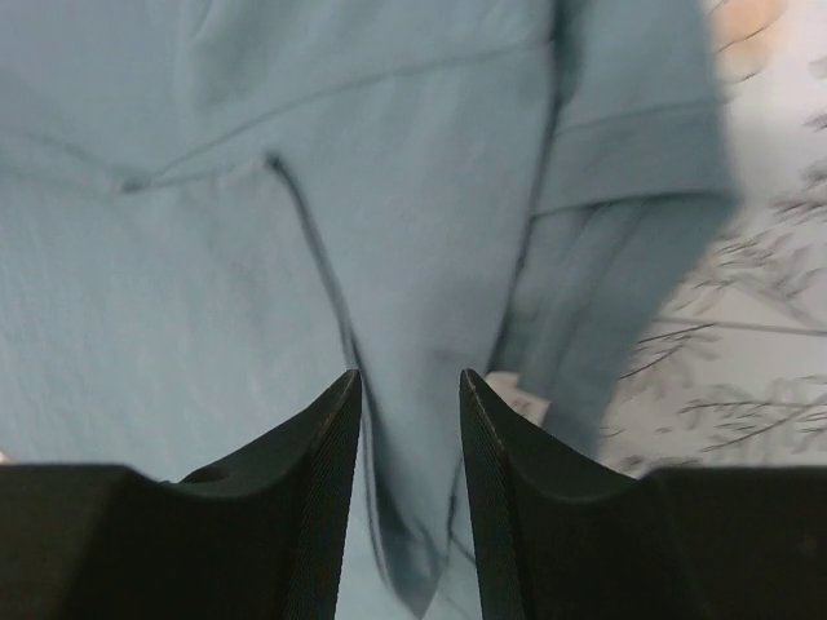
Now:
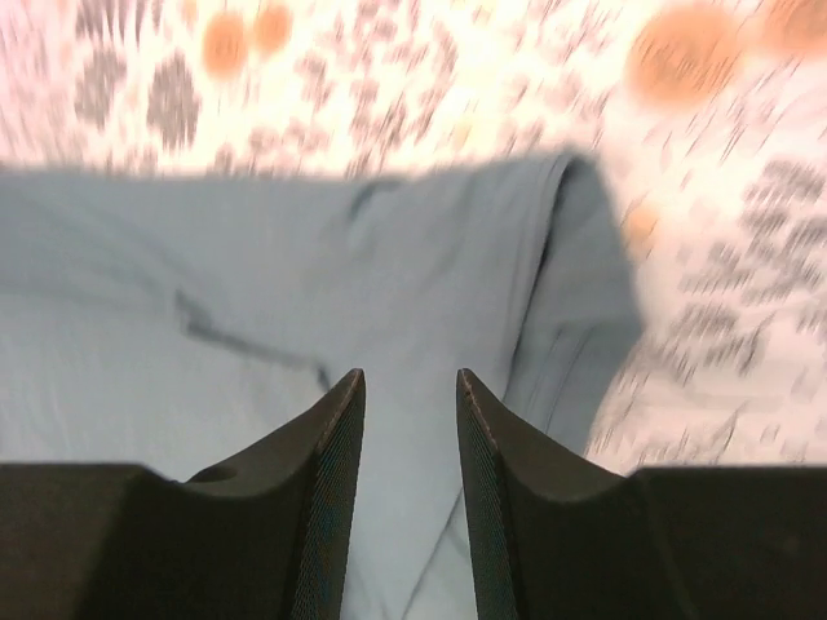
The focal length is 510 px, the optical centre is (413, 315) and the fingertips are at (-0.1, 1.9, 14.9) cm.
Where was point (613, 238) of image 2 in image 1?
[696, 30]
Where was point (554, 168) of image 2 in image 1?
out of view
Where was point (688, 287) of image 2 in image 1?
[822, 126]
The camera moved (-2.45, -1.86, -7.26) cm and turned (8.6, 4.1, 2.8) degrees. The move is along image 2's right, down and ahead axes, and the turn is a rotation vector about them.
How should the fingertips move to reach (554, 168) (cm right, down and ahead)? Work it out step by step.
Match in image 1: out of view, so can't triangulate
Depth by eye ~ 22.5 cm
Right of the camera = (x - centre x) * depth / focal length = (554 - 413) * 22.5 / 510 = 6.2 cm
Down from the camera = (y - centre y) * depth / focal length = (168 - 315) * 22.5 / 510 = -6.5 cm
Offset = (right, down, depth) - fingertips = (6.2, -6.5, 22.5) - (-0.1, 1.9, 14.9) = (6.3, -8.4, 7.6) cm
If I closed now, would that point be between the fingertips? no
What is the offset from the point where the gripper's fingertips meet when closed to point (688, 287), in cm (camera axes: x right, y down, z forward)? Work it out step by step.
Match in image 1: (822, 126)
Lens distortion: small
With the camera's turn undone = (822, 126) rotated by (-8.6, -4.1, -2.8) degrees = (743, 199)
Parallax in y = 199 - 287 = -88 px
Pixels from centre = 199 - 315 = -116 px
Depth = (focal length * move down - pixels from centre * move ahead) / parallax = (510 * (-1.86) - (-116) * (-7.26)) / (-88) = (-948.6 - 842.16) / (-88) = -1790.76 / (-88) = 20.3 cm
Right of the camera = (x - centre x) * depth / focal length = (688 - 413) * 20.3 / 510 = 10.9 cm
Down from the camera = (y - centre y) * depth / focal length = (287 - 315) * 20.3 / 510 = -1.1 cm
Offset = (right, down, depth) - fingertips = (10.9, -1.1, 20.3) - (-0.1, 1.9, 14.9) = (11.0, -3.0, 5.4) cm
If I closed now, would that point be between the fingertips? no
